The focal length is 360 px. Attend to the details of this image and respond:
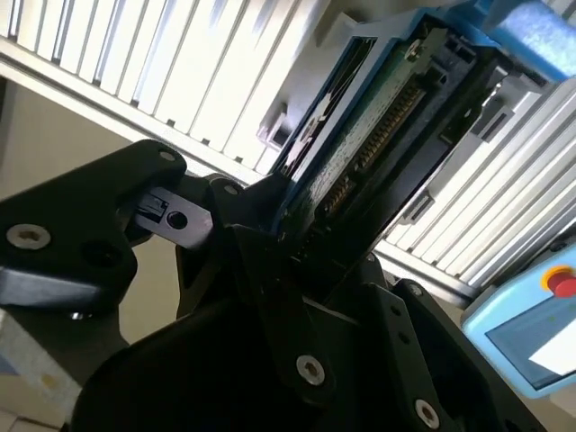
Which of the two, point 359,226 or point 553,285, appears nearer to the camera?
point 359,226

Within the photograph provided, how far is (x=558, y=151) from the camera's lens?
14.97 inches

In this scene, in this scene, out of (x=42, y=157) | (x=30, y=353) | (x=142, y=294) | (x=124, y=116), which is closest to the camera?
(x=30, y=353)

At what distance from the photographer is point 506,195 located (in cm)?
40.7

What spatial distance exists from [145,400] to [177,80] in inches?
13.95

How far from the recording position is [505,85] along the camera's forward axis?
1.121ft

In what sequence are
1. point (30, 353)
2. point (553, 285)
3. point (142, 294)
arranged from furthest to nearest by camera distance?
1. point (142, 294)
2. point (553, 285)
3. point (30, 353)

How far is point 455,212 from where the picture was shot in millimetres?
418

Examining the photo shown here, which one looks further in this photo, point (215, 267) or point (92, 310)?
point (215, 267)

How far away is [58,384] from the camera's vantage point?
56mm

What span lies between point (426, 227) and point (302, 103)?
0.211 meters

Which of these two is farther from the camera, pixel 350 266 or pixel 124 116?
pixel 124 116

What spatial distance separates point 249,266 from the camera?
0.259ft

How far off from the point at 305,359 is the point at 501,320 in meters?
0.472

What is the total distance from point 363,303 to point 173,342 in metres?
0.055

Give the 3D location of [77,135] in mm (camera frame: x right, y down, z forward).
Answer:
(-734, -292, 1227)

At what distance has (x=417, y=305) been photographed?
0.354ft

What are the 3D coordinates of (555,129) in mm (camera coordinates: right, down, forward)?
(280, -94, 369)

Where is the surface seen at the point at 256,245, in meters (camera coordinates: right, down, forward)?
(-0.008, 0.006, 0.087)

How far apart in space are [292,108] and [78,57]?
214mm

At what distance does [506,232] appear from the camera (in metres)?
0.430

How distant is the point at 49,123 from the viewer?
1211mm

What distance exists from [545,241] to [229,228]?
48.0cm
